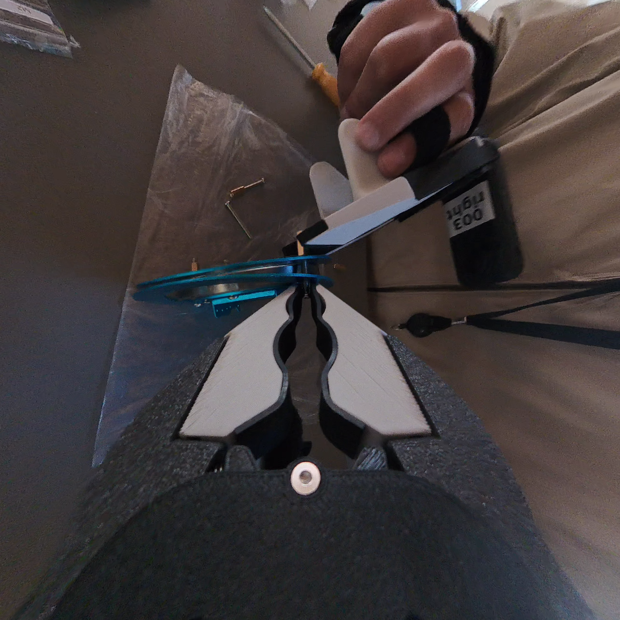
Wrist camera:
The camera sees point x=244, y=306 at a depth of 23 cm.
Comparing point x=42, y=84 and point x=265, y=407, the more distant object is point x=42, y=84.
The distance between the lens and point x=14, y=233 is 15 cm.
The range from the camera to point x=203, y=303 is 21 cm.
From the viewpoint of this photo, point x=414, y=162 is 14 cm away.
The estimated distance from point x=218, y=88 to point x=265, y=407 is 31 cm.
